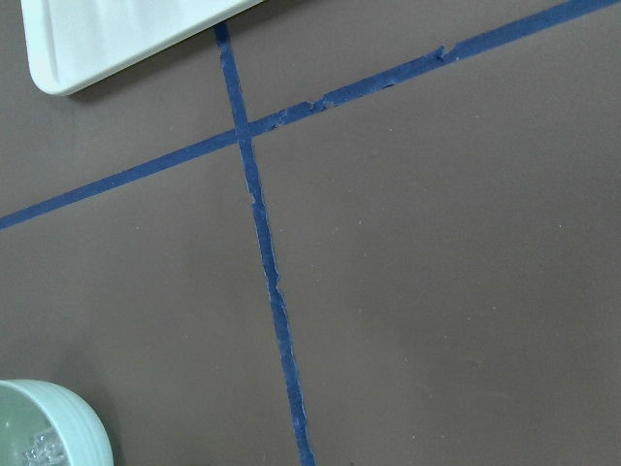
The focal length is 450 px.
How much further away from here is the spot at <18, 37> than the spot at <319, 264>?
a: 11.0 centimetres
b: 5.6 centimetres
Answer:
a
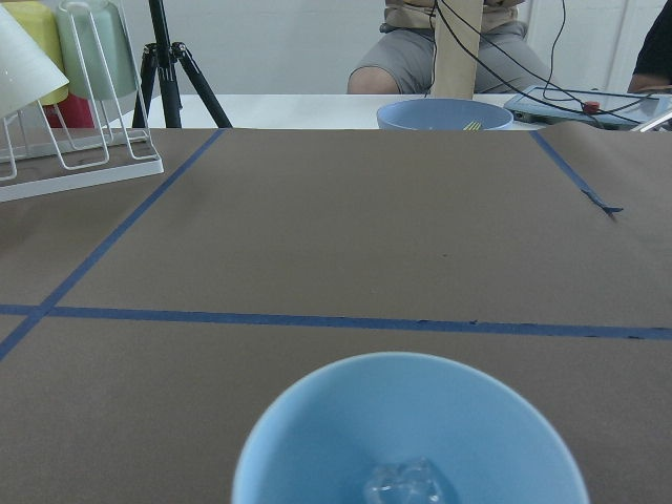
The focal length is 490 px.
How much further away from here is the spot at <332, 106> than the spot at <478, 476>?
a: 101.7 centimetres
b: 159.4 centimetres
Answer:
a
